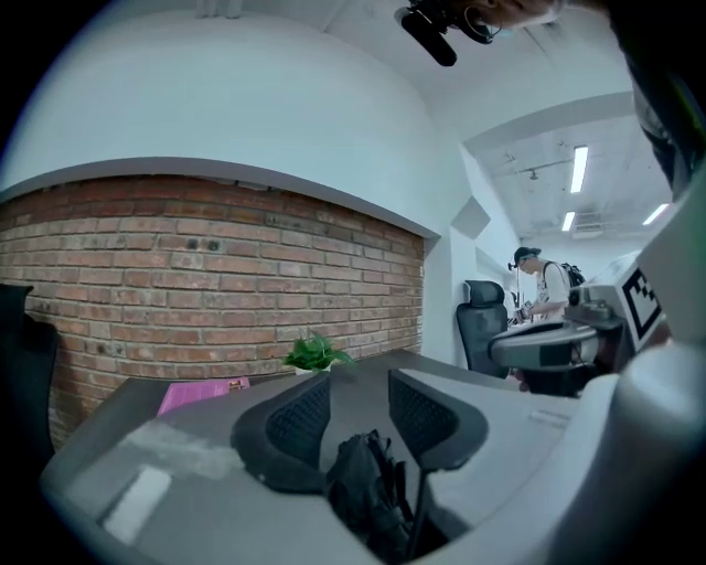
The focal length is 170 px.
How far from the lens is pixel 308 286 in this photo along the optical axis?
23.40 inches

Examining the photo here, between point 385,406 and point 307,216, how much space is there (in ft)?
2.217

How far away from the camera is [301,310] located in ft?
1.901

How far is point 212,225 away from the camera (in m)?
0.410

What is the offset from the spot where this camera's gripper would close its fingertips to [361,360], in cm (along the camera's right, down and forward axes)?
(1.5, 26.9, 57.7)

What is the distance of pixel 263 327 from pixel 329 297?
0.865ft

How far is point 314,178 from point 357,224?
29.4cm

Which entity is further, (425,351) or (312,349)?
(425,351)

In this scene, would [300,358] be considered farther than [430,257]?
No

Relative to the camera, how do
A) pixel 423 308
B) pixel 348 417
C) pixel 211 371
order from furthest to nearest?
pixel 423 308, pixel 211 371, pixel 348 417

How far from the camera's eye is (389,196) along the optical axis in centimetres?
65.2

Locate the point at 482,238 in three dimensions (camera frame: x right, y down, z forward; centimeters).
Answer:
(99.7, -37.5, 110.0)

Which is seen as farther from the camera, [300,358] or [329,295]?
[329,295]

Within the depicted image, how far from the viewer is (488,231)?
3.922 ft

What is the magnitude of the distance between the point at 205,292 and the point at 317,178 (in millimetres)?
502

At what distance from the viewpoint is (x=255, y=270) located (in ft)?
1.616

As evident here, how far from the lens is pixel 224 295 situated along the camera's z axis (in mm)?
437

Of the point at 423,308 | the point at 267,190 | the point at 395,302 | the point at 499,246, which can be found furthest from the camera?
the point at 499,246

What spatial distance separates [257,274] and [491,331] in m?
1.157

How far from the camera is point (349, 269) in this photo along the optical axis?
0.694 m

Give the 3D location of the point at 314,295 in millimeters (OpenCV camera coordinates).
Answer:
(-153, 33, 608)

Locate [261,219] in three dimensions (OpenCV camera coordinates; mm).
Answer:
(-321, -230, 501)

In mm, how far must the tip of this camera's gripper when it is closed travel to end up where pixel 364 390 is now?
441

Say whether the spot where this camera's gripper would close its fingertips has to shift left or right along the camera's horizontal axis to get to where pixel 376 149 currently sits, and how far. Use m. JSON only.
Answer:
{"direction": "right", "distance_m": 0.084}

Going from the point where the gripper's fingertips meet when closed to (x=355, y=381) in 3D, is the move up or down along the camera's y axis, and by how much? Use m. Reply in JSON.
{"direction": "down", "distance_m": 0.265}

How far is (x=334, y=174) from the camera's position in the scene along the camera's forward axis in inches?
20.06

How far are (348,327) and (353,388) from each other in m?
0.265
